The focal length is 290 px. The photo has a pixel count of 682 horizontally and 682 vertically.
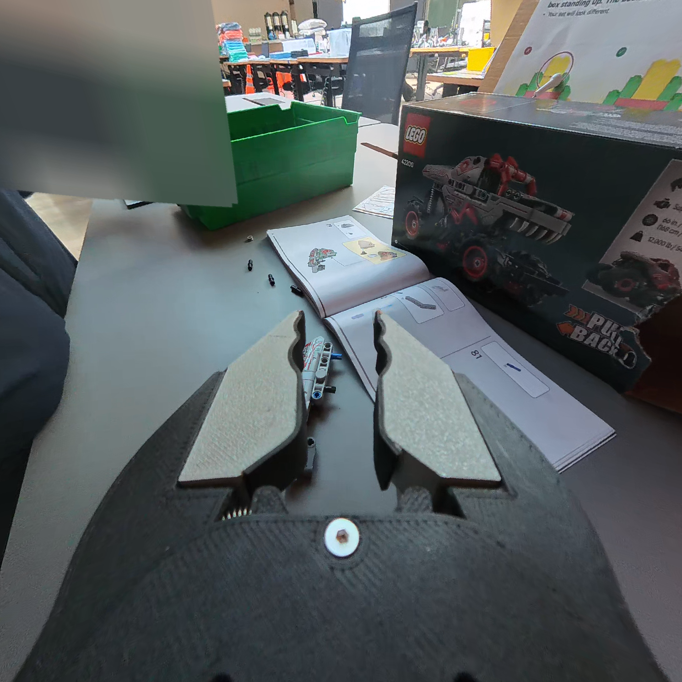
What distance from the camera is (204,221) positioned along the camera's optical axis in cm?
40.3

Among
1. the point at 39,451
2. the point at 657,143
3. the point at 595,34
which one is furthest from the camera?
the point at 595,34

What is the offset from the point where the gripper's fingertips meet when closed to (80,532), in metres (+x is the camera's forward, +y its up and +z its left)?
(0.010, -0.123, 0.148)

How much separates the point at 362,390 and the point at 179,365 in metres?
0.158

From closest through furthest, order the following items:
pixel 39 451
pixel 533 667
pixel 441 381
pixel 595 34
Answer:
pixel 533 667 < pixel 441 381 < pixel 39 451 < pixel 595 34

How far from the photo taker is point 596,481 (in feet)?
0.547

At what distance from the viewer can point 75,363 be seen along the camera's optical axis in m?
0.254

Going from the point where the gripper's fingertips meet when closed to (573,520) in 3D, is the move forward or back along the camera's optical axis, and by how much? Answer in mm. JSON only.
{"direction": "back", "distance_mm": 96}

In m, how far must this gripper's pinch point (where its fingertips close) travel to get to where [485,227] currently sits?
0.168

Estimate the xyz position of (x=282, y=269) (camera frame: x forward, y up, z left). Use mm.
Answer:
(342, 86, 69)

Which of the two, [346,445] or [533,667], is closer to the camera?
[533,667]

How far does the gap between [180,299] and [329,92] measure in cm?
378.2

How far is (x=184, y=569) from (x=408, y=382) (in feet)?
0.224

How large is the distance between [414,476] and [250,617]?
0.041m

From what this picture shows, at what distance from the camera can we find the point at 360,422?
20.1 cm

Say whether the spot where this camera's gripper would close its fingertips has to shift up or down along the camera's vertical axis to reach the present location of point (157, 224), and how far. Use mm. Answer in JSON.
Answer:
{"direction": "up", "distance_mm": 168}

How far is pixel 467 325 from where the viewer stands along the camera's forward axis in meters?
0.250

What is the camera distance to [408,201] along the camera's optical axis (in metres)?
0.299

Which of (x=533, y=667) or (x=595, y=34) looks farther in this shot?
(x=595, y=34)

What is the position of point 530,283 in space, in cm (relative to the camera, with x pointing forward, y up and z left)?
(22.5, 4.5, -14.9)

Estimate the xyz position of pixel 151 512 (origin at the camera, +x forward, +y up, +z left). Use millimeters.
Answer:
(57, -34, 38)

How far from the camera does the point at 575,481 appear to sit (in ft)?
0.549

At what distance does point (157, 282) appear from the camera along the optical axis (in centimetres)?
33.4

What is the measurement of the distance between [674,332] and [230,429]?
24.4cm

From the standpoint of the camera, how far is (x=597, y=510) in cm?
15.7

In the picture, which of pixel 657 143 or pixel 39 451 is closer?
pixel 657 143

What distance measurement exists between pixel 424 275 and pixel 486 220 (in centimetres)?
8.0
